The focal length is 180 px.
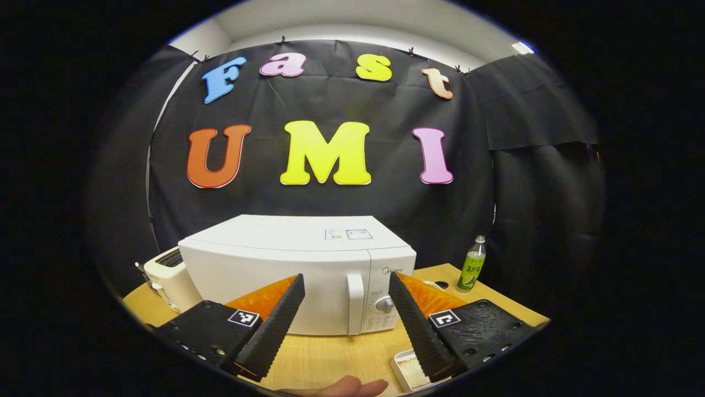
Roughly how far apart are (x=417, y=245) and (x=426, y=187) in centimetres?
27.6

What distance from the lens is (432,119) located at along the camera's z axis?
674mm

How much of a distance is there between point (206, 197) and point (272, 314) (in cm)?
68.9

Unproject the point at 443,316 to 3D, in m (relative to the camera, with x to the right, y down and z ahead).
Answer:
(0.048, 0.068, 0.064)

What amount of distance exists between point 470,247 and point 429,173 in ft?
1.64

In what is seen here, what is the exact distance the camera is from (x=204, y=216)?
20.36 inches

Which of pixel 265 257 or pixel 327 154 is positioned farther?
pixel 327 154

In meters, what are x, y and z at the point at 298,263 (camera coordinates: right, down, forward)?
(-0.068, 0.091, 0.210)

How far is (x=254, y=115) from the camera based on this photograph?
55.1cm

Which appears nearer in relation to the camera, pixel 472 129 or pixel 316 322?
pixel 316 322

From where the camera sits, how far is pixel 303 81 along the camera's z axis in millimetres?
576

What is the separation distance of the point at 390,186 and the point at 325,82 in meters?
0.58

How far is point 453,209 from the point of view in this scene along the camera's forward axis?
0.70m

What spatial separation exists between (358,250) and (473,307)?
0.624ft

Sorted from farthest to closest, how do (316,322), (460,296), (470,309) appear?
(460,296), (316,322), (470,309)

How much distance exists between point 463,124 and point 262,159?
3.154ft

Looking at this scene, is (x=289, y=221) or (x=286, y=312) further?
(x=289, y=221)

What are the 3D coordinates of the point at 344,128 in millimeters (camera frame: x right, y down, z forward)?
(-26, -323, 632)

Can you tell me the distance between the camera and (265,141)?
57.5 centimetres

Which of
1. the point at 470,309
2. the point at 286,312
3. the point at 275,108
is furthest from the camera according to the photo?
the point at 275,108

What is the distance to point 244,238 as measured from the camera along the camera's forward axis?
26.0cm

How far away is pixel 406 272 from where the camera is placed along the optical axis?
0.24 meters

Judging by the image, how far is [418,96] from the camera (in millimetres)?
664
